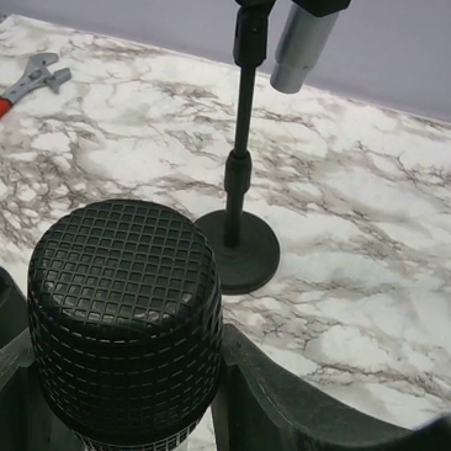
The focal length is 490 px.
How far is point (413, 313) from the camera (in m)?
0.49
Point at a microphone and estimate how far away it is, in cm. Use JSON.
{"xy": [125, 313], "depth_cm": 8.6}
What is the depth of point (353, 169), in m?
0.61
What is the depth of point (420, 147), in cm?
62.0
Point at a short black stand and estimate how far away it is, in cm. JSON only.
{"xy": [245, 245], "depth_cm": 53.3}
